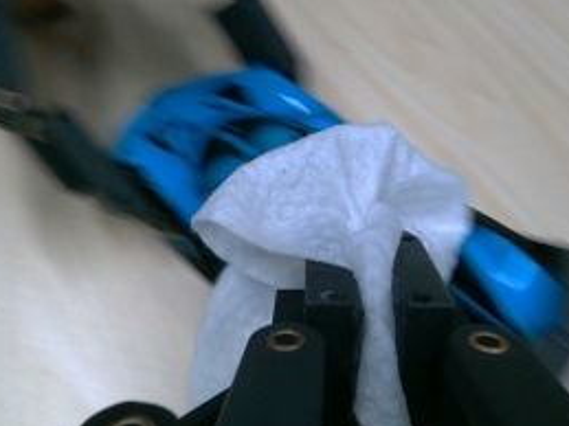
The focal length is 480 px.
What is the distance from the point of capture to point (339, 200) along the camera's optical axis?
0.313ft

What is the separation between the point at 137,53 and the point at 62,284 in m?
0.103

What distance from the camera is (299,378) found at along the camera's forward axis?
61 mm

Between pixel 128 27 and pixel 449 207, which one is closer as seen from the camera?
pixel 449 207

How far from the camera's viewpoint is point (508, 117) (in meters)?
0.192

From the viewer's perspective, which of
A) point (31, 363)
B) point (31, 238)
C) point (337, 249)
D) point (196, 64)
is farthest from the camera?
point (196, 64)

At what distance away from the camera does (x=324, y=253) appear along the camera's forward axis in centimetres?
9.0

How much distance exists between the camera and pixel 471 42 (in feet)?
0.709

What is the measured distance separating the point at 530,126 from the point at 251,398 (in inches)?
7.00

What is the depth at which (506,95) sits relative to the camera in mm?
198

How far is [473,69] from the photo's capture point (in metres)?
0.206

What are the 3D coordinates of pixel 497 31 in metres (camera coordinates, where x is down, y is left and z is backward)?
(-0.085, -0.101, -0.221)

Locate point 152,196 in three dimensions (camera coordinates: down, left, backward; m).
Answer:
(-0.005, 0.037, -0.138)

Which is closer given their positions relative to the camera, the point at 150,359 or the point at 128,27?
the point at 150,359

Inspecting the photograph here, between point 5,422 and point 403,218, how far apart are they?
0.373ft

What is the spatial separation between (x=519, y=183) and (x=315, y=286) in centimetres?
12.7

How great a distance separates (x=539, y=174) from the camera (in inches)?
6.94

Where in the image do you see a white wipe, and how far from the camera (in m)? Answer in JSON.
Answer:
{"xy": [341, 200], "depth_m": 0.095}
